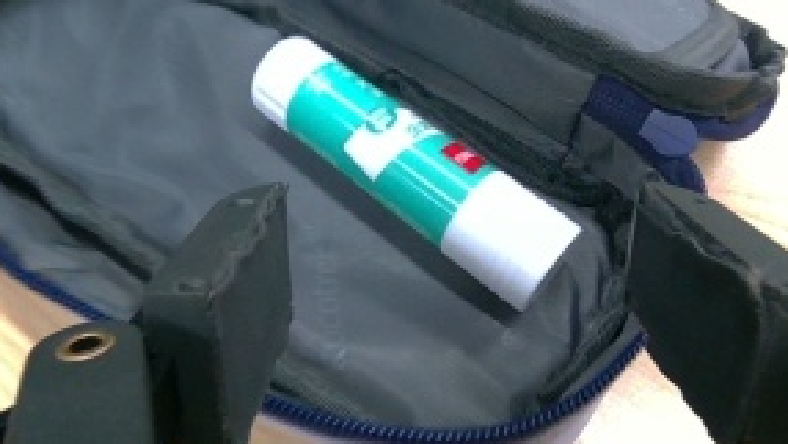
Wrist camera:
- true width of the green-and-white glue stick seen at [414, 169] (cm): 2.4
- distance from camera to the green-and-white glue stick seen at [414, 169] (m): 0.147
